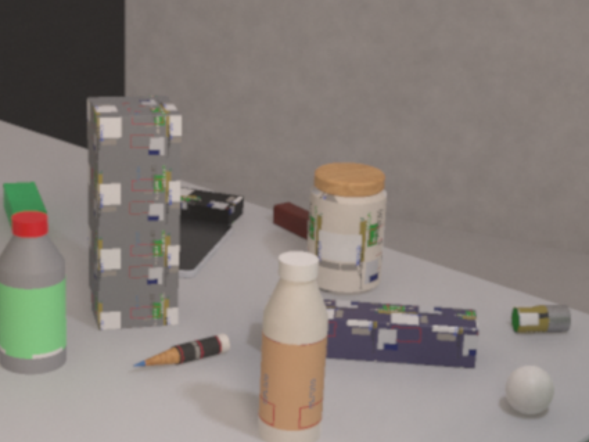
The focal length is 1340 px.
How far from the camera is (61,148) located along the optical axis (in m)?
1.74

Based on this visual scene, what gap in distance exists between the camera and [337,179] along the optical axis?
129.1 cm

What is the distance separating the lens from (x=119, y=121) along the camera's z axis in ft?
3.79

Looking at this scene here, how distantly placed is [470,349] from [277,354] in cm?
23.6

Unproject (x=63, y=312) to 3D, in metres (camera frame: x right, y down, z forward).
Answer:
(-0.197, 0.078, 1.130)

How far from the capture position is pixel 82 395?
109.5cm

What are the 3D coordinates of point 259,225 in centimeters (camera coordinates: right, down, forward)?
(-3.9, 0.5, 150.4)

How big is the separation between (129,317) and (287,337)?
0.869ft

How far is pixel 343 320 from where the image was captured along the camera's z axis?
1.17 meters

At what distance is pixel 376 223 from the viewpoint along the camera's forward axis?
130.5cm

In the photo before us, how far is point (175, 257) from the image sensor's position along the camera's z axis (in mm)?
1213

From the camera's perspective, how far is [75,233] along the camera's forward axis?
145.1 centimetres
